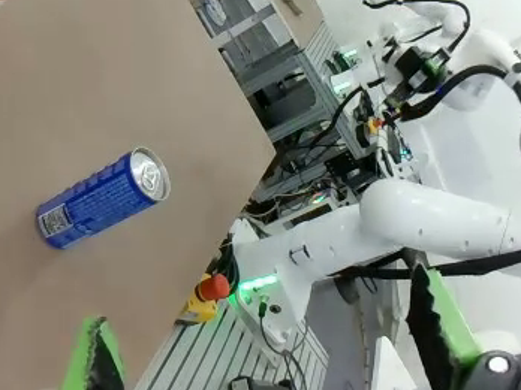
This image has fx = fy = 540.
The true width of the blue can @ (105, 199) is 4.9 centimetres.
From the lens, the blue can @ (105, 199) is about 47.2 centimetres away.
